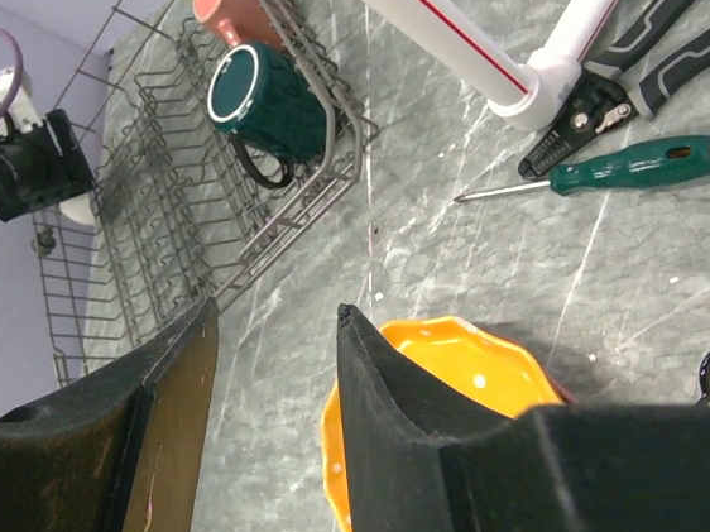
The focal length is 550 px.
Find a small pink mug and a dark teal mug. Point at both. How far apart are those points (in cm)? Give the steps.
Small pink mug: at (228, 9), depth ≈ 50.9 cm
Dark teal mug: at (264, 108), depth ≈ 44.9 cm
Difference in the image plane ≈ 11.3 cm
Depth difference = 50.9 − 44.9 = 6.0 cm
Distance = √(difference in the image plane² + depth difference²) = √(11.3² + 6.0²) = 12.8 cm
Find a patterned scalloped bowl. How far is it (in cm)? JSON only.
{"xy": [484, 365], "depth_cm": 34.0}
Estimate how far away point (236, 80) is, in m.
0.47
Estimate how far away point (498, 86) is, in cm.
31.5
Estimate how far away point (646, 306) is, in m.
0.31
